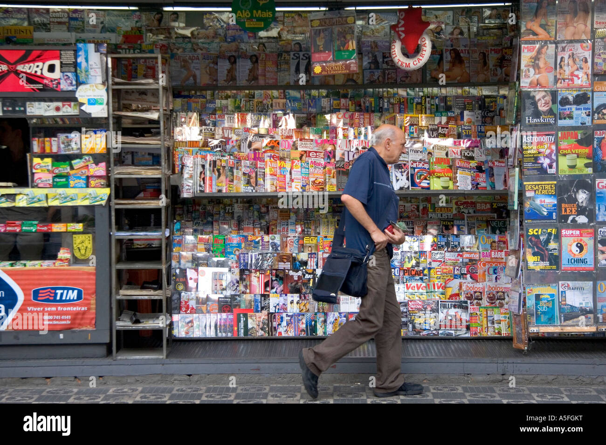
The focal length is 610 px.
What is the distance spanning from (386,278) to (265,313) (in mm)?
1483

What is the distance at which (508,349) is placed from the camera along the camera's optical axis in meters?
5.09

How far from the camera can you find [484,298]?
5410mm

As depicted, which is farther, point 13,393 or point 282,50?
point 282,50

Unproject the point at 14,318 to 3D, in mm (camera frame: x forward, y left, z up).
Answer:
(4793, 2252, -752)

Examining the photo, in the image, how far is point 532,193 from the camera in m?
4.81

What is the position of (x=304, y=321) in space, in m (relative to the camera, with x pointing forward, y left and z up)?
(5.42, -0.01, -0.87)

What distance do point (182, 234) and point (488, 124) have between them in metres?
2.88

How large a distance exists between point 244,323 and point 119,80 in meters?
2.29

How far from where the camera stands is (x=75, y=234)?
490 centimetres

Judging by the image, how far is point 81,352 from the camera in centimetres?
488

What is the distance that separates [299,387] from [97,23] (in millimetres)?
3493

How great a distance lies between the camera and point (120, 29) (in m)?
5.29

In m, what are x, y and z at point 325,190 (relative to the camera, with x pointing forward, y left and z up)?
(5.36, -0.20, 0.28)

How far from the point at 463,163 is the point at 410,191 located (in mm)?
535

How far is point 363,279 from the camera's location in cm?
423

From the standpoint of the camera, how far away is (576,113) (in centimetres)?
481

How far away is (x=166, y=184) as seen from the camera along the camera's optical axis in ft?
16.5

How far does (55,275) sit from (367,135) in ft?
9.36

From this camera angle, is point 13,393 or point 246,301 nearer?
point 13,393
